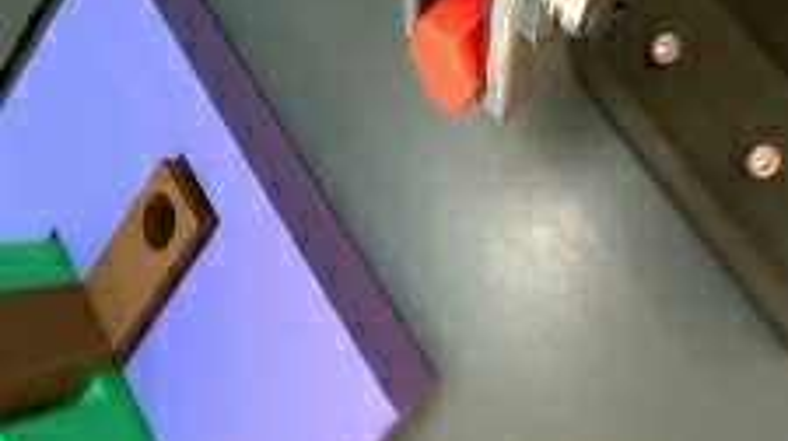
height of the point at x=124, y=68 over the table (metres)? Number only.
0.054

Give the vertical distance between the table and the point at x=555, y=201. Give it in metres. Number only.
0.000

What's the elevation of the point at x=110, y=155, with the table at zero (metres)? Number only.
0.054

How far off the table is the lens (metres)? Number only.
0.254

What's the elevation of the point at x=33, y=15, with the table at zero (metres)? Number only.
0.000

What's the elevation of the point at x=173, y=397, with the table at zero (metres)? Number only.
0.053

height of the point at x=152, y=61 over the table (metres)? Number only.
0.054

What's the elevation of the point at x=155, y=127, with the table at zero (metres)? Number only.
0.054

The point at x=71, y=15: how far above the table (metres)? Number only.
0.054

